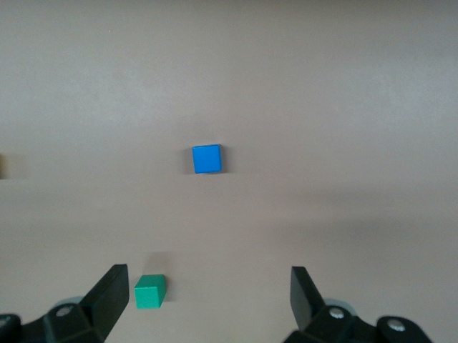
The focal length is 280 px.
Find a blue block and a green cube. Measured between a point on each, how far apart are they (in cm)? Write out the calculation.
Blue block: at (206, 158), depth ≈ 51.7 cm
Green cube: at (149, 291), depth ≈ 56.3 cm
Gap in the image plane ≈ 29.7 cm
Depth gap = 56.3 − 51.7 = 4.6 cm
Total distance = √(gap in the image plane² + depth gap²) = √(29.7² + 4.6²) = 30.1 cm
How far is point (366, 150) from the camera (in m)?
0.56
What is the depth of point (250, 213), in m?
0.58
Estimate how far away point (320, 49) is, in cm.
52.9
